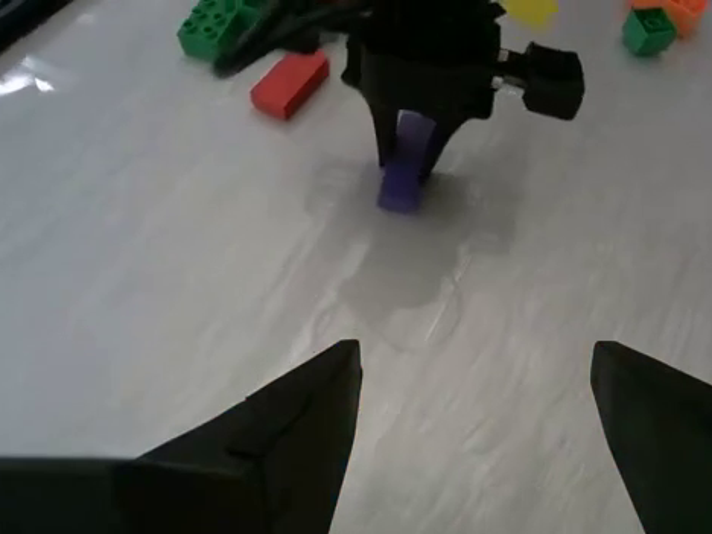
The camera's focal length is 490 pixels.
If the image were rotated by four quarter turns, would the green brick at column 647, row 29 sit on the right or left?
right

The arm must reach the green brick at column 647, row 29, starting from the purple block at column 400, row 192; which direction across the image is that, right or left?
right

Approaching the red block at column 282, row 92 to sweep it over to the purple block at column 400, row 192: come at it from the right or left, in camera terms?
left

